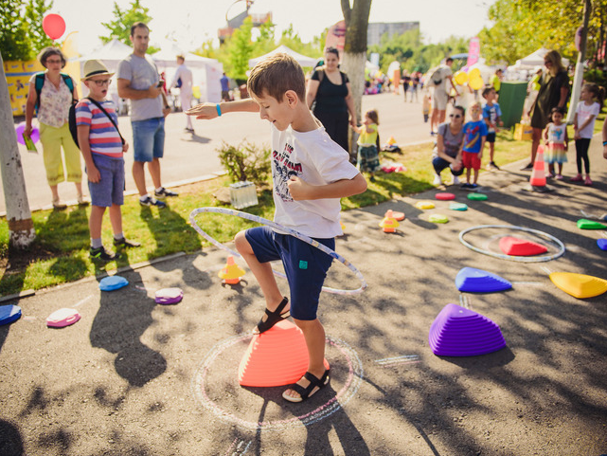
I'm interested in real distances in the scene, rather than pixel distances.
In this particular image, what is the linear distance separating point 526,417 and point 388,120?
17.3m

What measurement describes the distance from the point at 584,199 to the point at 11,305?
8.62 meters

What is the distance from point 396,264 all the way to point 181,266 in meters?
2.58

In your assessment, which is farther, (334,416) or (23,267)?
(23,267)

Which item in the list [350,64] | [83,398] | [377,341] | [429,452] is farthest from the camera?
[350,64]

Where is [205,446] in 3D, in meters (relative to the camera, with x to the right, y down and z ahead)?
(-0.60, 1.33, 2.58)

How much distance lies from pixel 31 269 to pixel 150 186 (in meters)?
3.60

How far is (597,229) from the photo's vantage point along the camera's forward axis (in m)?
6.10

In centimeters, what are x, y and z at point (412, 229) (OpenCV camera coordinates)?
(160, 3, 619)

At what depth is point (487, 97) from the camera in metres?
12.5

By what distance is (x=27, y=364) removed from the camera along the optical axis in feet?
11.1

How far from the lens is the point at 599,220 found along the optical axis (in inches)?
253

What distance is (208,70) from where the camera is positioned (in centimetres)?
2754

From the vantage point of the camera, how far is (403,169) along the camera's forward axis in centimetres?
937

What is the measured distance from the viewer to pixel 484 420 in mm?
2747

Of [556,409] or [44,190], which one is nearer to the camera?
[556,409]

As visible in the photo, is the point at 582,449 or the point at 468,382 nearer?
the point at 582,449

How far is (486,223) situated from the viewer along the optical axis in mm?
6475

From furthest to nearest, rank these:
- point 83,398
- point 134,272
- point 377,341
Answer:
point 134,272, point 377,341, point 83,398

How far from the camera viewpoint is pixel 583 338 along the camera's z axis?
142 inches

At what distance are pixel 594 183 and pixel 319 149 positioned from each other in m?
8.27

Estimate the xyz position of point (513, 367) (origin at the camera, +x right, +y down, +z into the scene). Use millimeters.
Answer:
(1634, 1082, 3269)

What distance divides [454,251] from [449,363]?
2.40m
